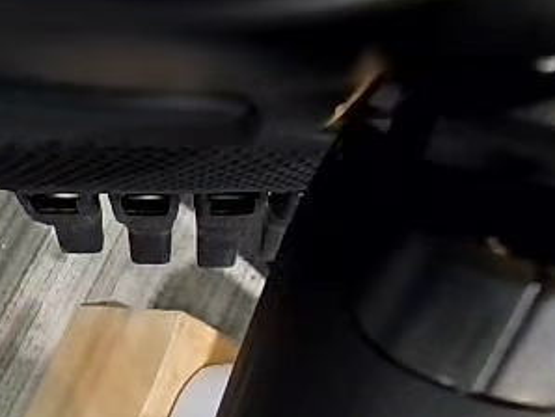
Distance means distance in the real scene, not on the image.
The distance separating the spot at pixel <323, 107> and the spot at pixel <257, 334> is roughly 1.0 inches.
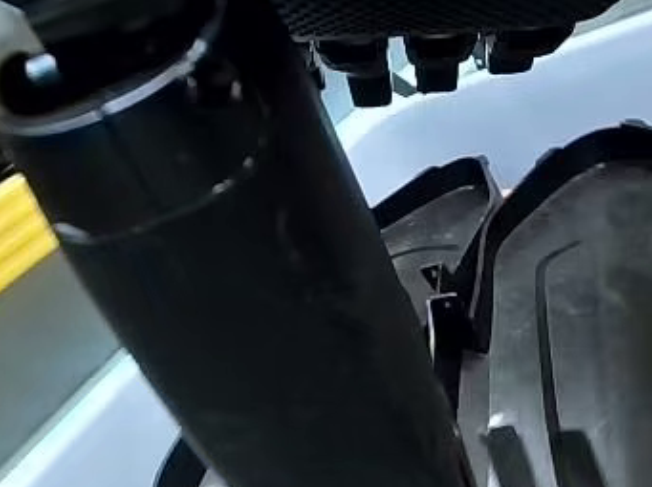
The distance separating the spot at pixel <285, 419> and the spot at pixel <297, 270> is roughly 0.8 inches.
